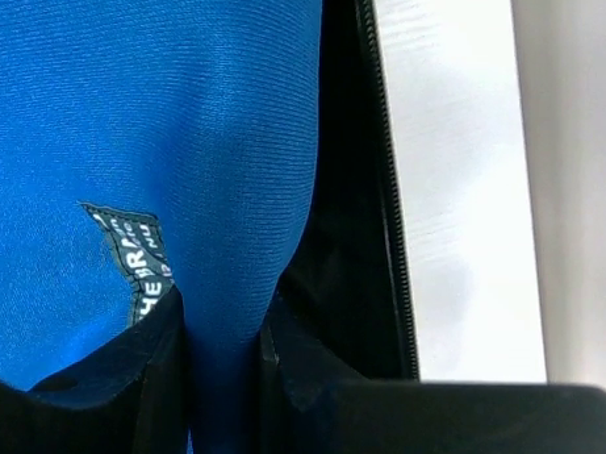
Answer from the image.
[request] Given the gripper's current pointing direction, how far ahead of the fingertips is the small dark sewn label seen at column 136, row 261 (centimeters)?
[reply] 1.5 cm along the approach axis.
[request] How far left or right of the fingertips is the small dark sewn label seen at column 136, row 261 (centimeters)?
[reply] For the small dark sewn label seen at column 136, row 261: 3.0 cm to the left.
